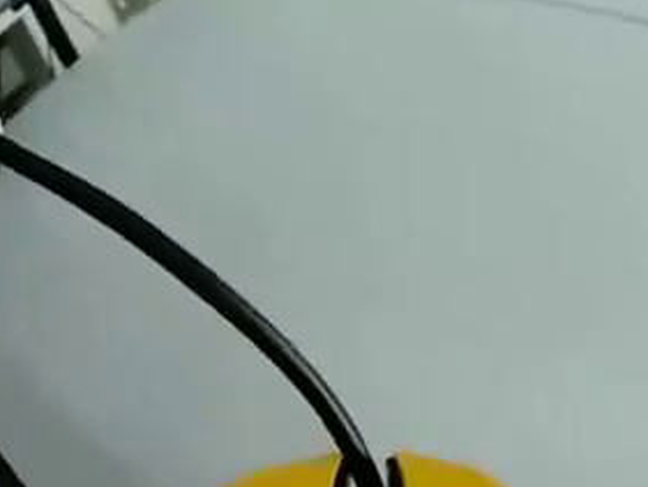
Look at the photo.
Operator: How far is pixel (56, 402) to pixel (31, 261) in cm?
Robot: 13.3 centimetres
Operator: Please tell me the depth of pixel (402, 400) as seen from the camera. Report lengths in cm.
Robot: 20.9 centimetres
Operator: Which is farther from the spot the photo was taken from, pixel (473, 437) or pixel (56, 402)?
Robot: pixel (56, 402)
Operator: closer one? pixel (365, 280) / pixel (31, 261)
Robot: pixel (365, 280)
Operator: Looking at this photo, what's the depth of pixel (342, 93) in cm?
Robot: 36.8 centimetres
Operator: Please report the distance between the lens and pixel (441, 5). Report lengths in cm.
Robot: 43.7 centimetres
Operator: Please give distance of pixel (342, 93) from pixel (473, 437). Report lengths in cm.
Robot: 27.2 centimetres
